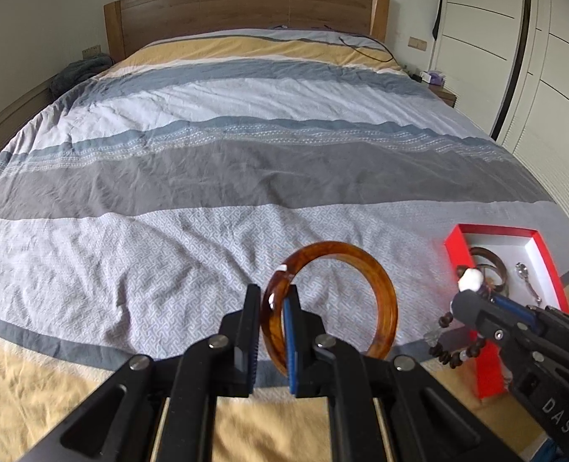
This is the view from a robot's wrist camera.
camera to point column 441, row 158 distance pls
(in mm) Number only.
421
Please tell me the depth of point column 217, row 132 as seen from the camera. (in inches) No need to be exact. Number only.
17
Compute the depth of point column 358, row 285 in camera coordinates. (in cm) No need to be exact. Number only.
25
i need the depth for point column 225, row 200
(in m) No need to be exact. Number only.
0.31
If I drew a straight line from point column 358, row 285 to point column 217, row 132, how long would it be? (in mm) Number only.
350
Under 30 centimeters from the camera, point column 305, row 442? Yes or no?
yes
